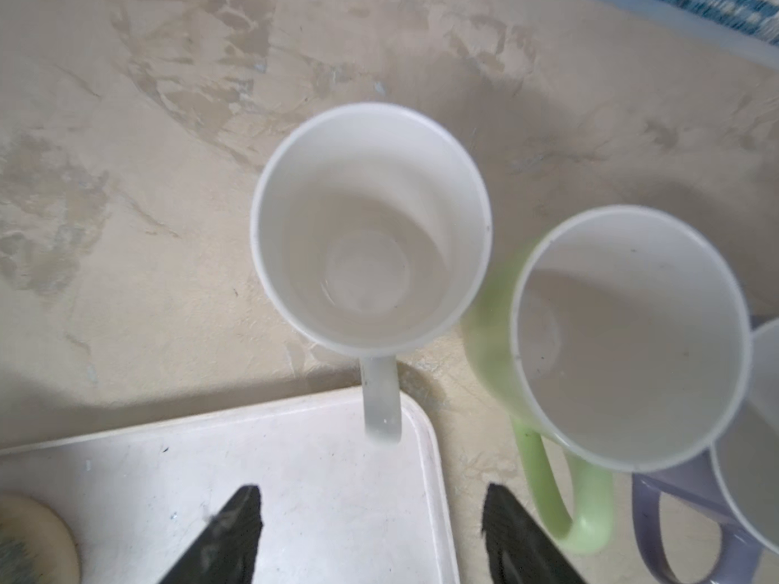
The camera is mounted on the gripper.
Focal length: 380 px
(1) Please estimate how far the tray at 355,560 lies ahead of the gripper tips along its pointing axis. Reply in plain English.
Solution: The remaining forward travel before the fingers are even with the tray at 355,560 is 65 millimetres.
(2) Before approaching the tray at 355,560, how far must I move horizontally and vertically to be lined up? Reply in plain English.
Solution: To point right at the tray at 355,560, I need to shift 8 millimetres to the left and 130 millimetres down.
